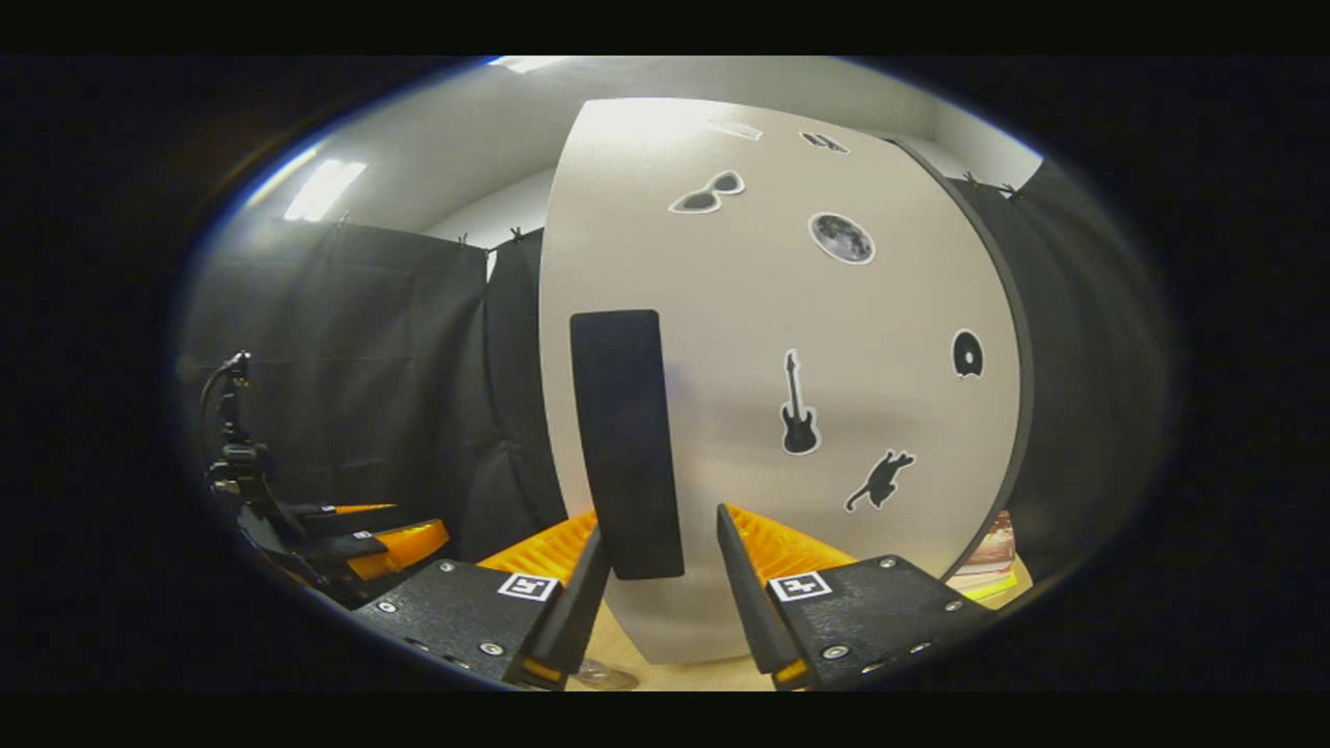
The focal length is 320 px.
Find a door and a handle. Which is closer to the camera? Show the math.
Door: pixel (852, 416), depth ~ 14.5 cm
Handle: pixel (623, 447), depth ~ 12.5 cm
Depths: 12.5 < 14.5
Answer: handle
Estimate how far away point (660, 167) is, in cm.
14.6
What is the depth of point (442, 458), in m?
0.465
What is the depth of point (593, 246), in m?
0.154
